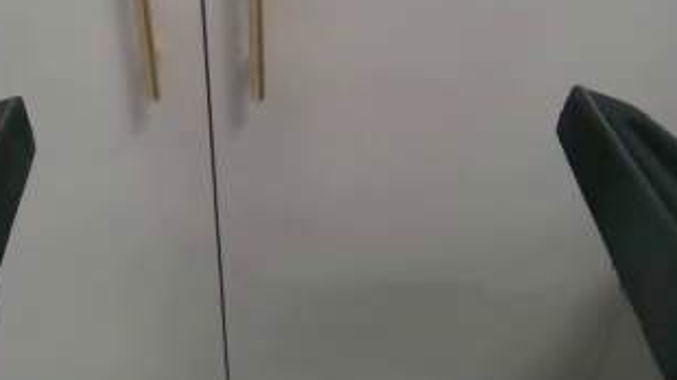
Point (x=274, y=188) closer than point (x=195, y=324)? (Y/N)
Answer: Y
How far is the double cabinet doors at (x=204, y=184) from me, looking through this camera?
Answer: 22.1 in
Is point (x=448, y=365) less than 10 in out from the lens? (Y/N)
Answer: N
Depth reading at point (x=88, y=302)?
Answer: 25.2 in
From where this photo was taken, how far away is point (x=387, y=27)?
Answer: 19.1 in
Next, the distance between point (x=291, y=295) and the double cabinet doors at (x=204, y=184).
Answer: 6.0 in
